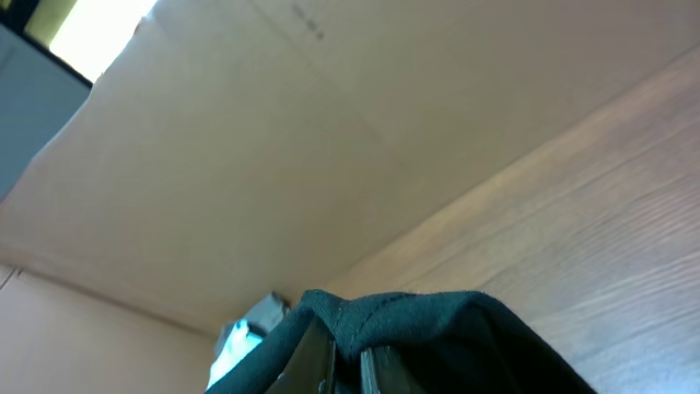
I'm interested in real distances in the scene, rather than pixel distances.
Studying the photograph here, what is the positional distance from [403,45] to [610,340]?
586 mm

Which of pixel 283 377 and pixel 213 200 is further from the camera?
pixel 213 200

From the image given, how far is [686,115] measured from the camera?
0.62 m

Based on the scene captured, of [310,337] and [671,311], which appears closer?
[310,337]

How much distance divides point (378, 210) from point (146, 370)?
0.83 metres

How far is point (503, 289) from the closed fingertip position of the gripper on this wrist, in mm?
653

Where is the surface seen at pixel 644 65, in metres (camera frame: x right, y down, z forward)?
(0.603, -0.264, 0.711)

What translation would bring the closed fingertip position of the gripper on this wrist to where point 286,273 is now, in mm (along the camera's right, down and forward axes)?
(-176, 189, 930)

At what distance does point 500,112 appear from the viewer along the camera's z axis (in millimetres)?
763

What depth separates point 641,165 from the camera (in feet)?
2.03

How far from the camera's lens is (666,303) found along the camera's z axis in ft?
1.58

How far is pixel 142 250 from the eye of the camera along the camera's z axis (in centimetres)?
92.8

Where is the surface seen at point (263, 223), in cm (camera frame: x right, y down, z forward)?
(-21.4, 7.2, 90.5)

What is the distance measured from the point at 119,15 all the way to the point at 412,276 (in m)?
0.82

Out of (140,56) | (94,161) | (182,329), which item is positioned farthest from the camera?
(182,329)

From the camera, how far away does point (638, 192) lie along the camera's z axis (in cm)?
59.6

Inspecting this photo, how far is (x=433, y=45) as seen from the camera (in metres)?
0.68

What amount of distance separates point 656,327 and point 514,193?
361 millimetres

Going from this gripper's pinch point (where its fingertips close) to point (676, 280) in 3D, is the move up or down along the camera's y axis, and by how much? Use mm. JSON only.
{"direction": "down", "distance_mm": 84}

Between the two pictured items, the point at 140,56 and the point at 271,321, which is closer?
the point at 140,56

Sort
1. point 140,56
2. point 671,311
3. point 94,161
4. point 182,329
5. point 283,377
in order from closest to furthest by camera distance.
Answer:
point 283,377 < point 671,311 < point 140,56 < point 94,161 < point 182,329

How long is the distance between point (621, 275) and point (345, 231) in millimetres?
588

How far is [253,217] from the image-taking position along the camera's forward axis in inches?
35.07

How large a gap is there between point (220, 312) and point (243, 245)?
31.3cm

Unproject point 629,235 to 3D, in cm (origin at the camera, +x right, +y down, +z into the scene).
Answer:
(45.4, 6.5, 56.4)

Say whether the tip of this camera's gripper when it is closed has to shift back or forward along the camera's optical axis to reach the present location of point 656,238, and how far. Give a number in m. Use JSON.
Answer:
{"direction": "forward", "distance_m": 0.442}

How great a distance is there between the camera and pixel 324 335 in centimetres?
7.4
